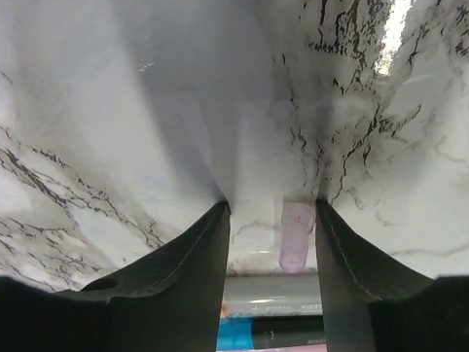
The side-to-side move that centers the gripper on the light purple pen cap at (x=296, y=236) is 1.0 cm to the right.
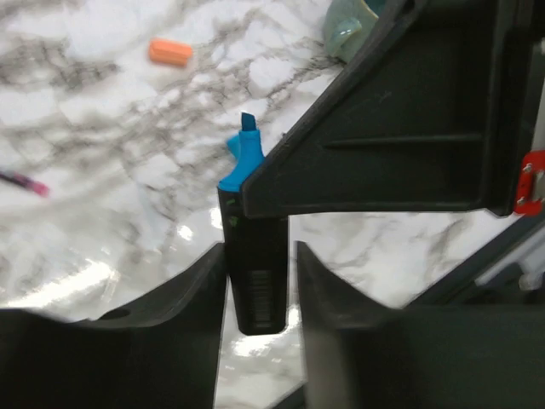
The side-to-side move that centers the gripper on the orange cap at (x=170, y=53) is 10.7 cm to the left.
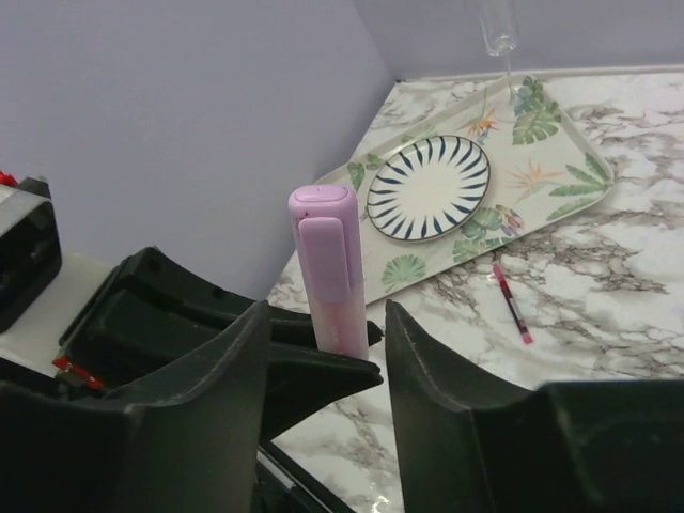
The side-to-side move that centers the gripper on the thin red pen at (x=512, y=301) is 21.7 cm to the right.
